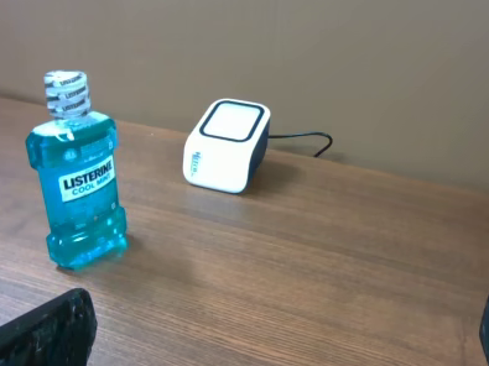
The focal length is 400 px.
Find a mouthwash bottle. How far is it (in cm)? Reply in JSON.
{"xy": [73, 142], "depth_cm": 32.4}
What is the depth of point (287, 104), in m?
0.653
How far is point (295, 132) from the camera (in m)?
0.668
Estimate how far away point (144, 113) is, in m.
0.728
